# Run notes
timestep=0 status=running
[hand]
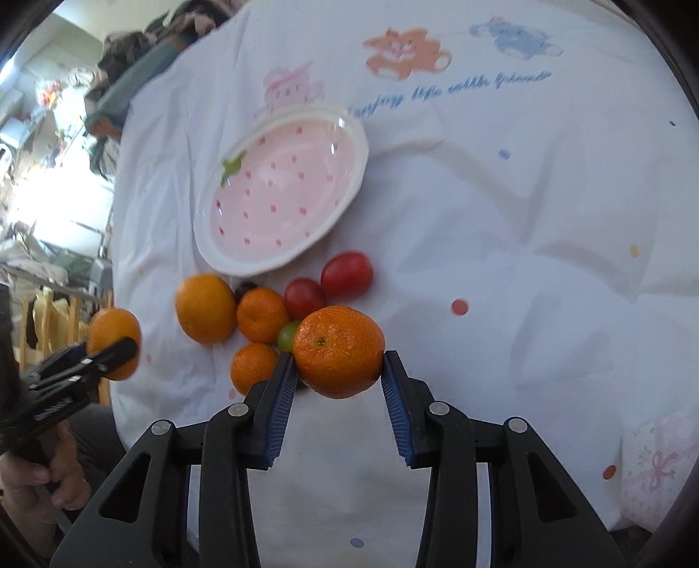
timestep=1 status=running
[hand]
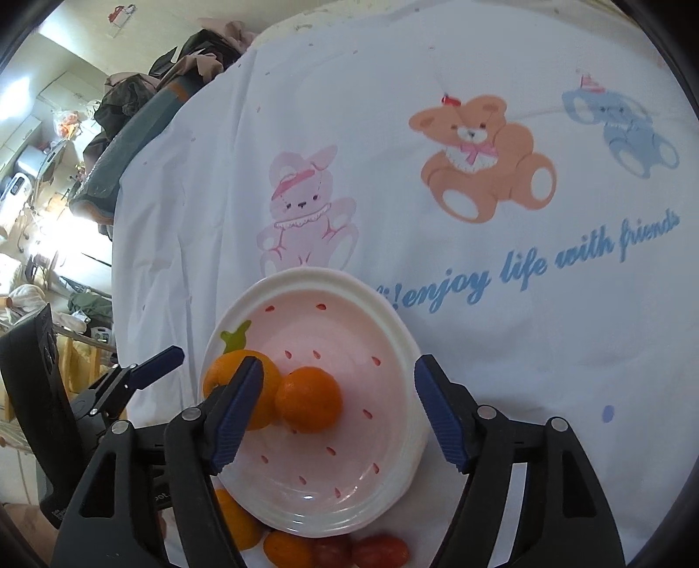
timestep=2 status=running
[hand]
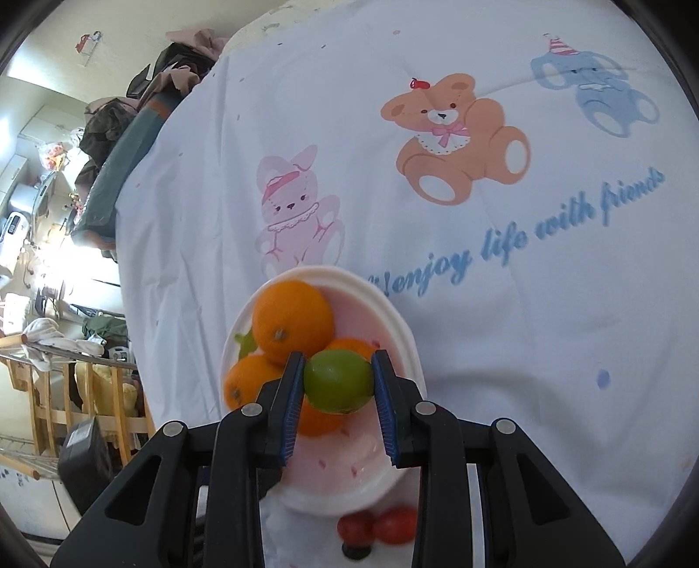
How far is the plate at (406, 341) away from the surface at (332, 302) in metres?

0.070

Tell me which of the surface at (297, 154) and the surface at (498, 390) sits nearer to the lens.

surface at (498, 390)

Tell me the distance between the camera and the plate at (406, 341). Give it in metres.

0.150

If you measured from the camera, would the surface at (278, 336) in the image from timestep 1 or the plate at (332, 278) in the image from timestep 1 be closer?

plate at (332, 278) in the image from timestep 1

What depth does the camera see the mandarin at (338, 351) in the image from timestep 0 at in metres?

0.103

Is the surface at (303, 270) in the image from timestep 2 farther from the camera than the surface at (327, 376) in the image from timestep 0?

yes

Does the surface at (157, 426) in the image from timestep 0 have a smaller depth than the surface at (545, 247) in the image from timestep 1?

yes

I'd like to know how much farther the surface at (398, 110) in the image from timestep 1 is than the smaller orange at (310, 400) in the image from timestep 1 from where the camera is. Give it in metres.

0.060

